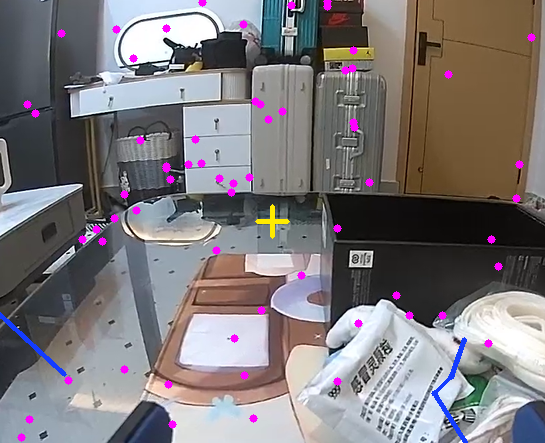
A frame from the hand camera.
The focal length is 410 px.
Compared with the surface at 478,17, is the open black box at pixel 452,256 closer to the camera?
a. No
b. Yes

b

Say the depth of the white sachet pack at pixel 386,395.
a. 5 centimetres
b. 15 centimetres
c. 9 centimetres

b

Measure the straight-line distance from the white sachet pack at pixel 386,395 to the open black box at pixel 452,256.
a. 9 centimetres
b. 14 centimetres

a

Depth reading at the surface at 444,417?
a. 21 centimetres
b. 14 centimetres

b

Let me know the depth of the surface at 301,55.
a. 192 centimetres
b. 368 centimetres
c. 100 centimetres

a

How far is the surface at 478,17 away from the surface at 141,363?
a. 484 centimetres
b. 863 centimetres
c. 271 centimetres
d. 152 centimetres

c

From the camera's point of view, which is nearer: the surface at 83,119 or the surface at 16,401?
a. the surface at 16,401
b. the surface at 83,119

a

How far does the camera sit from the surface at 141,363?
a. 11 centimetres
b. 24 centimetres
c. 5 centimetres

b

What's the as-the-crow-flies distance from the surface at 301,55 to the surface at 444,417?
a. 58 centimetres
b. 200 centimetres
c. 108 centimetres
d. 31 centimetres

b

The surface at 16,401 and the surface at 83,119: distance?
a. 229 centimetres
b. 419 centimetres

a

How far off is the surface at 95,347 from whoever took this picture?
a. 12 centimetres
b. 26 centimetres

b

